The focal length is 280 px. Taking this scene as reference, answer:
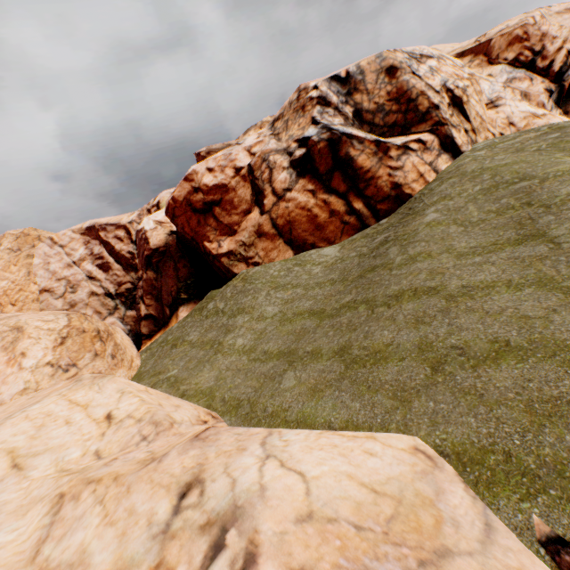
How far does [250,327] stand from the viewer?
58.4ft

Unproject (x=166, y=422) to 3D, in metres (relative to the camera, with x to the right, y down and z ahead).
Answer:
(-3.83, 4.46, 9.24)

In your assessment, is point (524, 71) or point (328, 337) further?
point (524, 71)

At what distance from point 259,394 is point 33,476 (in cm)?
704

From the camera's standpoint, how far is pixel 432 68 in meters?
24.6

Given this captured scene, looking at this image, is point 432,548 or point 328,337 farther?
point 328,337

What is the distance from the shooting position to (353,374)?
9773mm

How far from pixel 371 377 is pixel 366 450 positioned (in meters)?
3.31

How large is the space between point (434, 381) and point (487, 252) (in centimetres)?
694

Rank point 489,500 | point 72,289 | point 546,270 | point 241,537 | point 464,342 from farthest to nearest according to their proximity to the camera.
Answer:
point 72,289, point 546,270, point 464,342, point 489,500, point 241,537

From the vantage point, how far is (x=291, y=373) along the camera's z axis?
465 inches

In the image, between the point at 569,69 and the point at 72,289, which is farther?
the point at 72,289

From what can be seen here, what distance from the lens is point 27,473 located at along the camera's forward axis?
7621 mm

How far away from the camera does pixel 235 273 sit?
25172 mm

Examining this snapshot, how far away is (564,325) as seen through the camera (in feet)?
23.6

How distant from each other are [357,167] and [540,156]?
11.1 meters

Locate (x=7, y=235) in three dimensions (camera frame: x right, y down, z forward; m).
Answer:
(-48.03, -8.56, 49.34)

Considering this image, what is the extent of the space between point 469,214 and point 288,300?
11313mm

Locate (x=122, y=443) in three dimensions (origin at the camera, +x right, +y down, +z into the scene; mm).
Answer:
(-4825, 4693, 8461)

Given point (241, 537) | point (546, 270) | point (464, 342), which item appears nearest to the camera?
point (241, 537)

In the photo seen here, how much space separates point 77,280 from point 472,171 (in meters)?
55.1

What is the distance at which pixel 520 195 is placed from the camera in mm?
14109

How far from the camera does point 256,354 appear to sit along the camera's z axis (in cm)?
1493
